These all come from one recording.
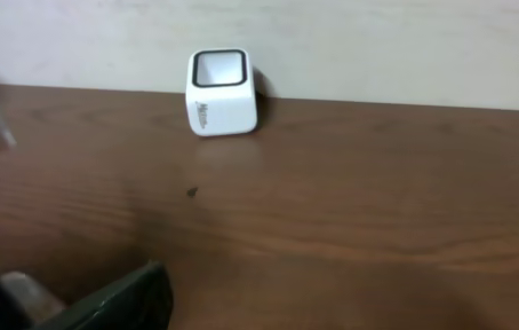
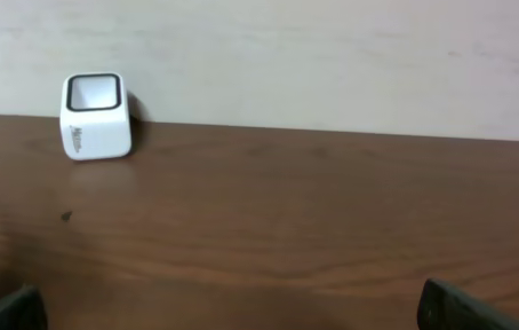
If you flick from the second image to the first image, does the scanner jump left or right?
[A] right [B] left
A
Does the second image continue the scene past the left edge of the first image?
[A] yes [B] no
B
